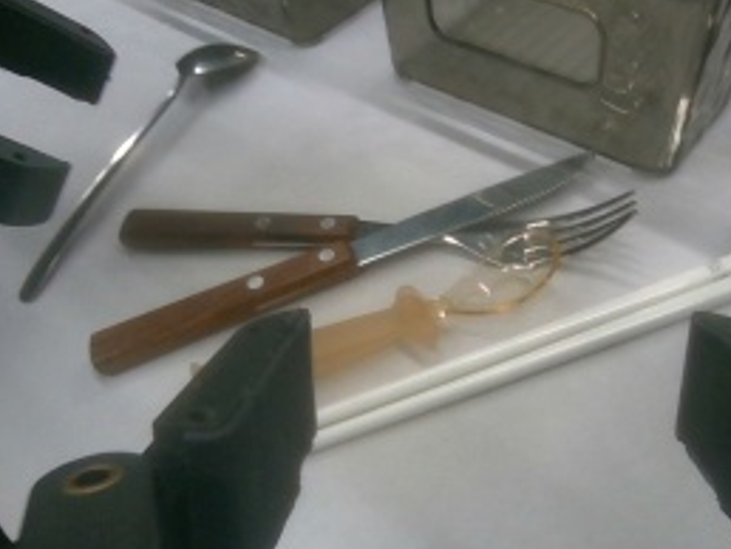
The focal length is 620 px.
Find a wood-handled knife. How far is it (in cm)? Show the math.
Pixel: (143, 338)
Edge pixels: (91, 359), (588, 160)
Span in the image = sqrt((588 - 91)**2 + (359 - 160)**2) = 535 px
Actual span ~ 19.9 cm
Depth = focal length * actual span / span in the image = 620 * 19.9 / 535 = 23.1 cm
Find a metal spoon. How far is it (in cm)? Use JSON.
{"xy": [213, 60], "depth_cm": 31.7}
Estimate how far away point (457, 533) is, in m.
0.174
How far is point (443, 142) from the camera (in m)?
0.278
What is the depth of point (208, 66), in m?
0.315
